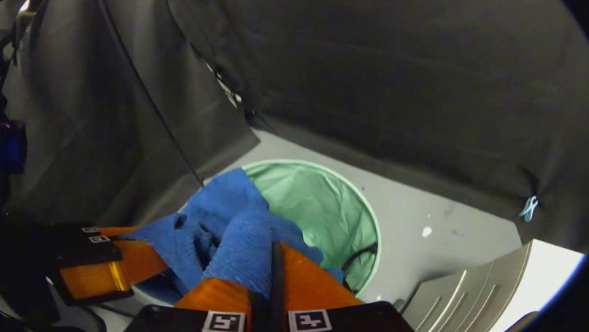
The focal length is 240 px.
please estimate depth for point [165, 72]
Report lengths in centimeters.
Estimated at 68.3 cm.

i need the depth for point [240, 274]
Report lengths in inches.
Its depth is about 4.2 in.

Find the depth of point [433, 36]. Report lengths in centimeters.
Roughly 45.1 cm.

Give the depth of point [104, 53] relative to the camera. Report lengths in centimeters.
Around 47.6 cm.

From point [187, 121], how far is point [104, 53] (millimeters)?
Approximately 439 mm.

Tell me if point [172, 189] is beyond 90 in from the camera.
No.

